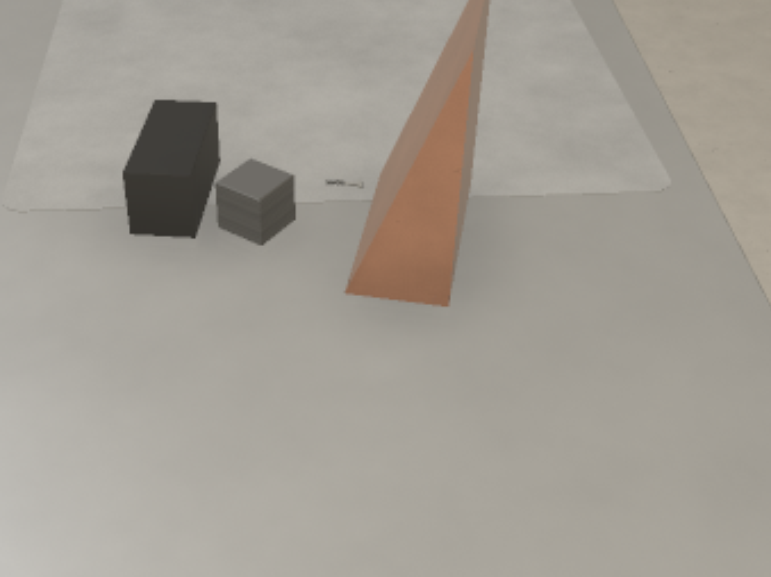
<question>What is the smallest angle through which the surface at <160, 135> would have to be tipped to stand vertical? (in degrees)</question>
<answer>About 90 degrees.</answer>
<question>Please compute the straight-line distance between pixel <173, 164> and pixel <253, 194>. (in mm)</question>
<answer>About 43 millimetres.</answer>
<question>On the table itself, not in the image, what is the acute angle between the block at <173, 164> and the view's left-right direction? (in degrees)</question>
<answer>About 87 degrees.</answer>
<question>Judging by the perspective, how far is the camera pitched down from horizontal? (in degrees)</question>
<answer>About 38 degrees.</answer>
